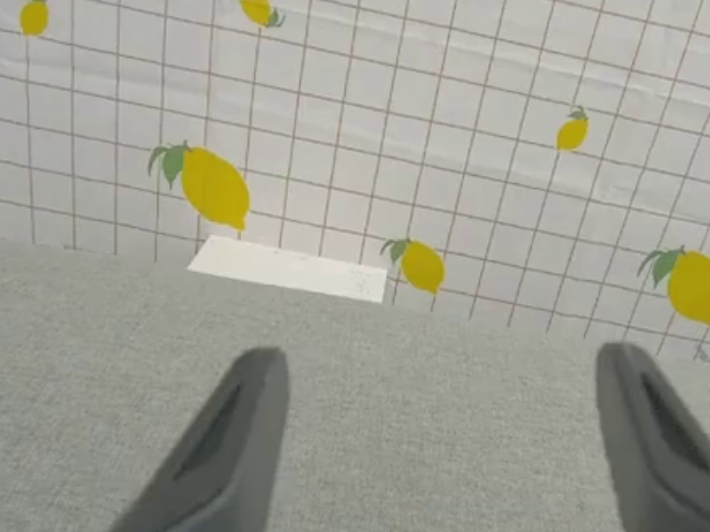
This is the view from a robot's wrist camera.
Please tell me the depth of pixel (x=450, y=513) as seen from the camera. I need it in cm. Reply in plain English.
Pixel (x=450, y=513) is at a depth of 28.2 cm.
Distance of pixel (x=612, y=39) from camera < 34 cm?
no
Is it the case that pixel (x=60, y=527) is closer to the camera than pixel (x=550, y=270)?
yes
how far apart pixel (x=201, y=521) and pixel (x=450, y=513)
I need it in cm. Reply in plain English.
Pixel (x=201, y=521) and pixel (x=450, y=513) are 21.9 cm apart.
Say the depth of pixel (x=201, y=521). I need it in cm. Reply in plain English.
Along the camera's viewing axis, pixel (x=201, y=521) is 7.9 cm out.
